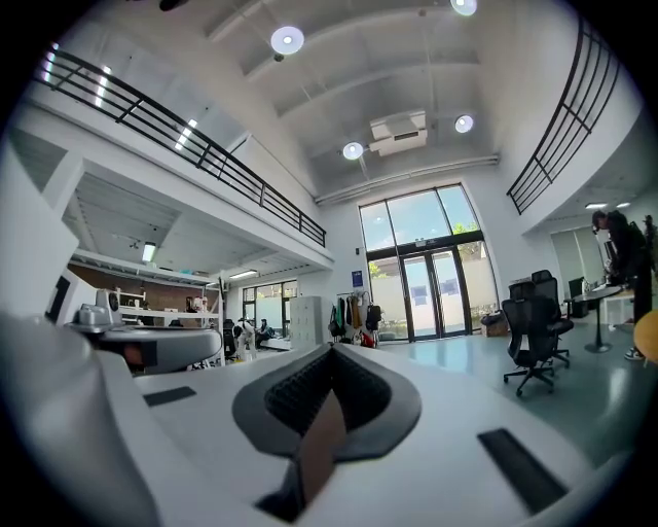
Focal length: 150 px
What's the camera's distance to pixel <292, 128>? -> Estimated at 3.66 m.
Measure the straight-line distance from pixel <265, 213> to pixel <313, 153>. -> Around 3.53 m.
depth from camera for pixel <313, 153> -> Roughly 4.57 m from the viewpoint.
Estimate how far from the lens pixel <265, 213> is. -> About 2.63 m from the camera.
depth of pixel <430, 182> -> It's roughly 4.21 m from the lens.
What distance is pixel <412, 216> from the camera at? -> Roughly 4.59 m.
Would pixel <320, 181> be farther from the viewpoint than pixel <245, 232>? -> Yes.
